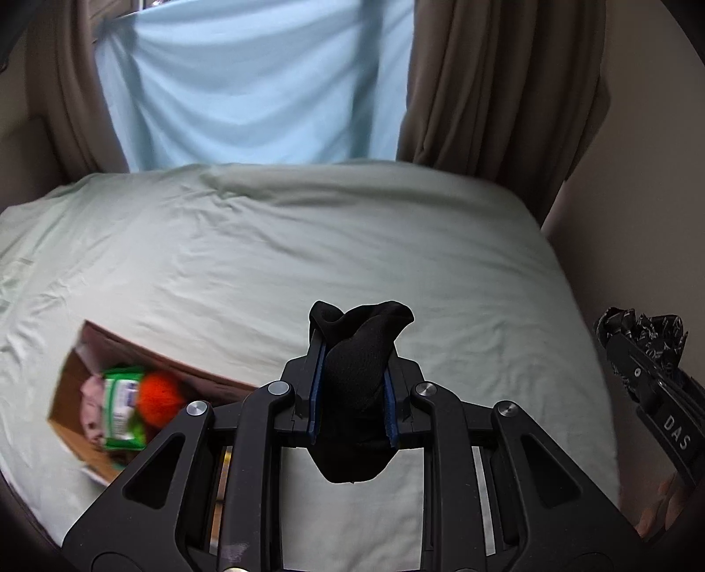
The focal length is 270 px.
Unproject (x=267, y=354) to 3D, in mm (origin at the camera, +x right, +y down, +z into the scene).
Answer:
(-116, 109, 346)

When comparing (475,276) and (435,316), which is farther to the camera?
(475,276)

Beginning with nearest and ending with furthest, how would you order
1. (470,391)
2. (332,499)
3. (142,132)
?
(332,499)
(470,391)
(142,132)

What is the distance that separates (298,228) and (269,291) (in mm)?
152

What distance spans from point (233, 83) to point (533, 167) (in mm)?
964

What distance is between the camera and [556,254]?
25.21 inches

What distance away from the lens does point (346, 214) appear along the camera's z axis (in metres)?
0.544

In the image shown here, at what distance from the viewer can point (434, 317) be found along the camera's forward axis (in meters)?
0.403

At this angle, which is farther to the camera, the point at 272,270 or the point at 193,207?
the point at 193,207

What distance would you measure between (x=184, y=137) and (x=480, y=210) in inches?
39.66

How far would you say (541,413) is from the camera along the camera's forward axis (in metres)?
0.291

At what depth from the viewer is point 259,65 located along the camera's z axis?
2.022ft

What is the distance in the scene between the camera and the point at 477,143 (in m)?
0.614

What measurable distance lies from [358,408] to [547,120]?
837 millimetres

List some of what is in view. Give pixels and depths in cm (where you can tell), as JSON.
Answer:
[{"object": "open cardboard box", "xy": [66, 387]}, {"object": "pale green sheet", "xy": [309, 247], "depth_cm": 48.4}, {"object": "green packet", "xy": [124, 409]}, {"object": "orange fuzzy ball", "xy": [161, 392], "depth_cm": 22.7}, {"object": "plain black cloth", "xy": [359, 387], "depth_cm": 9.4}, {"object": "blue cloth", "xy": [247, 79], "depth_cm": 64.8}]

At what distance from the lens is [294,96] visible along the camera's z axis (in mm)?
703

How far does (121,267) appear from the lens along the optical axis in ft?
1.369

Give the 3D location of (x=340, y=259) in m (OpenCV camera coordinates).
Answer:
(-0.022, -0.026, 0.468)
